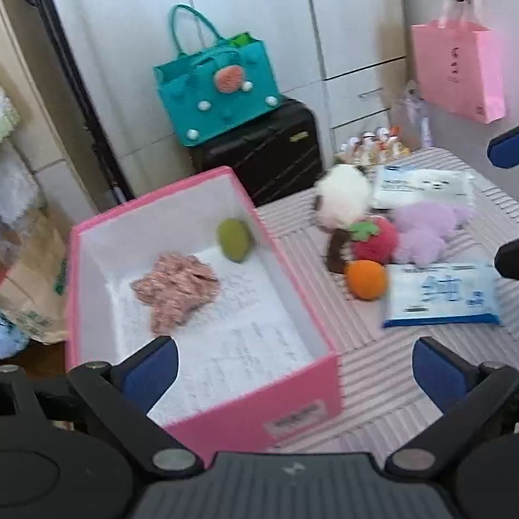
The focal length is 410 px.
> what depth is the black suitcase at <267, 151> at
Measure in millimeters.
1067 mm or so.
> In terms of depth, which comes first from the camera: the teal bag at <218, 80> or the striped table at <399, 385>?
The closer one is the striped table.
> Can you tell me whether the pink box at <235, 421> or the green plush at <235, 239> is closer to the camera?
It looks like the pink box is nearer.
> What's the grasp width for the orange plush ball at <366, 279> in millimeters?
About 45 mm, judging by the image.
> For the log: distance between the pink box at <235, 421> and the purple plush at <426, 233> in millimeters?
roughly 292 mm
